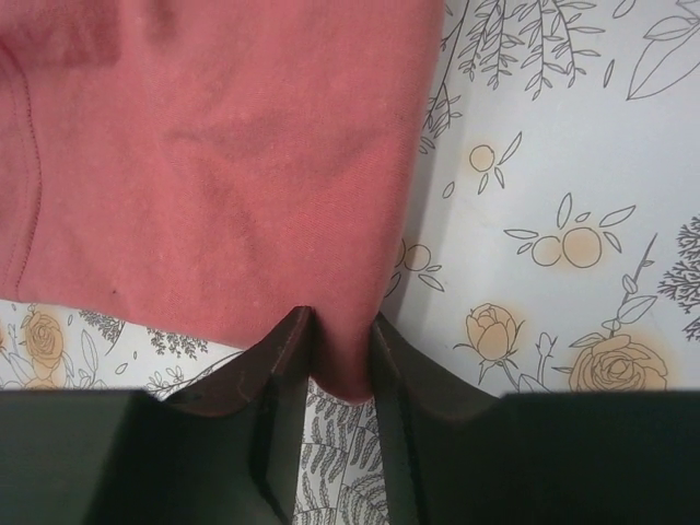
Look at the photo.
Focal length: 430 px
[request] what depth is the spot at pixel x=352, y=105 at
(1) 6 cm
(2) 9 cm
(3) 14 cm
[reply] (3)
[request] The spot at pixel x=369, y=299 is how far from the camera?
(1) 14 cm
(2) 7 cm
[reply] (1)
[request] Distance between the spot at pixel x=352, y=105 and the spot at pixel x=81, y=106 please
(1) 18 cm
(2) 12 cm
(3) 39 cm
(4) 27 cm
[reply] (2)
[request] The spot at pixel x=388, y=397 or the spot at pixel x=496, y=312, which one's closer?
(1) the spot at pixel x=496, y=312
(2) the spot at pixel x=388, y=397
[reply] (2)
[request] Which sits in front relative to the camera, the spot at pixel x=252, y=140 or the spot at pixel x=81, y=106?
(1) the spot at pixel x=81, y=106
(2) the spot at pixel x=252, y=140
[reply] (2)
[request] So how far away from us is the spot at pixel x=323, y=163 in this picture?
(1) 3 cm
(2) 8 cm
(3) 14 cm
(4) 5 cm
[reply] (3)
